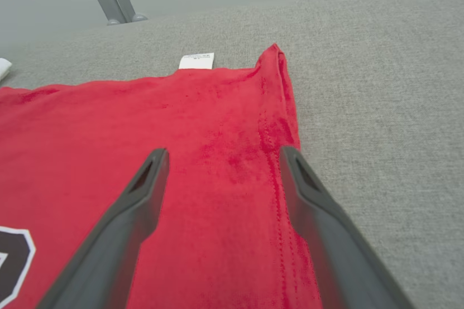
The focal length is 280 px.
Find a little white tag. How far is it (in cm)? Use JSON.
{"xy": [197, 60], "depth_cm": 22.9}
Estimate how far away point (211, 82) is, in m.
0.204
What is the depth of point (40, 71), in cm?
28.0
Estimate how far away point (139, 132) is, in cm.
18.6
